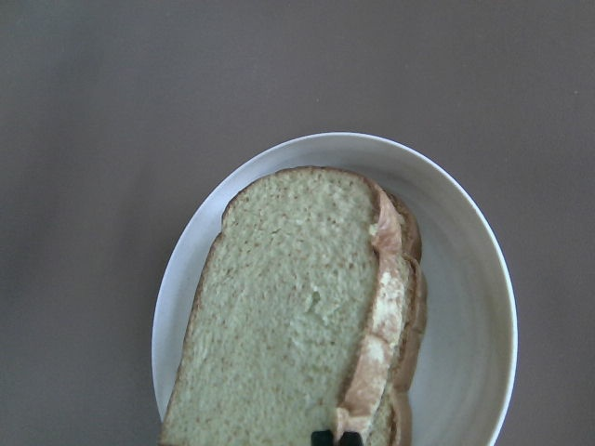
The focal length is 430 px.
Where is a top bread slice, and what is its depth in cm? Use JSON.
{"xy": [277, 362], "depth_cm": 18.0}
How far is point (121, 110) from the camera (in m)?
0.406
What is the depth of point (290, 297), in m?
0.189
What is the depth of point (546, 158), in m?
0.200
